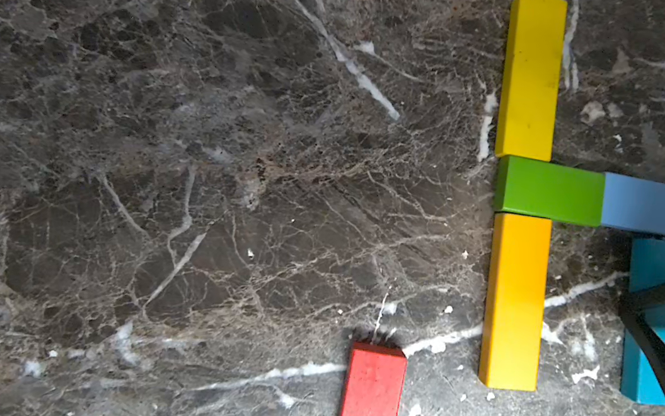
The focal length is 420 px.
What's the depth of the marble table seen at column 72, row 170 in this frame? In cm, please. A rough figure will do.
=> roughly 24 cm
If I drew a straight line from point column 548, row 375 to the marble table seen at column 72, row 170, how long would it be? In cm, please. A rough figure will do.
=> roughly 28 cm
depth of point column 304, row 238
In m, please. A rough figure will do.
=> roughly 0.24 m
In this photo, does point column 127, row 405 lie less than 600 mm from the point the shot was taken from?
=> yes
